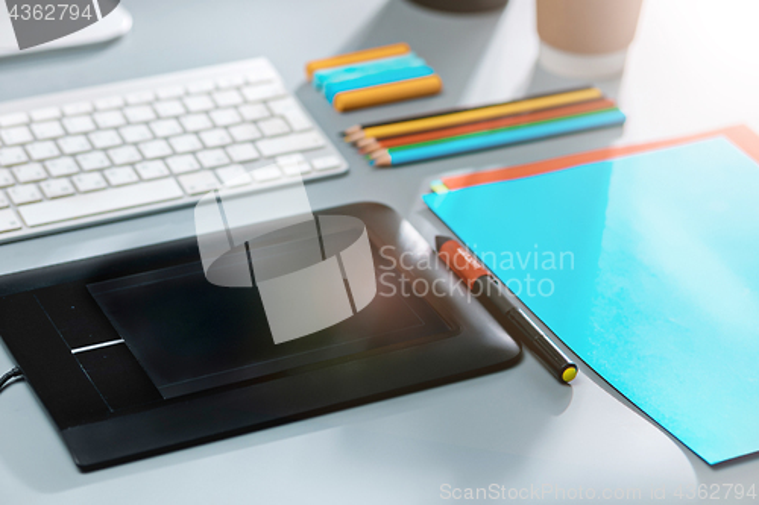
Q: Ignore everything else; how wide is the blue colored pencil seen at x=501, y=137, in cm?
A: 0.8 centimeters.
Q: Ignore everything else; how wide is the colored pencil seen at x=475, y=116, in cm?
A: 0.6 centimeters.
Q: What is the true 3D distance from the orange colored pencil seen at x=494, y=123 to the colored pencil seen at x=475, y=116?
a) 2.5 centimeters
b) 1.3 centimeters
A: b) 1.3 centimeters
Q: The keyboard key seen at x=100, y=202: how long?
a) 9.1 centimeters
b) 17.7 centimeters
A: a) 9.1 centimeters
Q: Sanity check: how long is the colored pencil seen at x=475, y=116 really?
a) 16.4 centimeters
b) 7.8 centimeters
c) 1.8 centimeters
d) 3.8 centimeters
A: a) 16.4 centimeters
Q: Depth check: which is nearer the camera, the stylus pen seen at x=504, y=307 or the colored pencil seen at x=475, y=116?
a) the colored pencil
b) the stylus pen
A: b) the stylus pen
